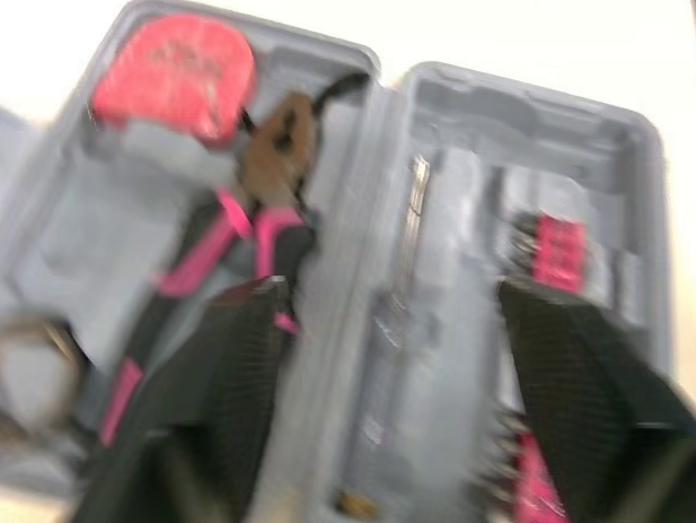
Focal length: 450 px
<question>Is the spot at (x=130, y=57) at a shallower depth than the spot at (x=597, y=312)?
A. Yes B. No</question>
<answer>B</answer>
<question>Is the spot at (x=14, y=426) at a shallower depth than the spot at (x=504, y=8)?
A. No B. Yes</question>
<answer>B</answer>
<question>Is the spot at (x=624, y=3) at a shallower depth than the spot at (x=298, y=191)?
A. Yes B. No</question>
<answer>B</answer>
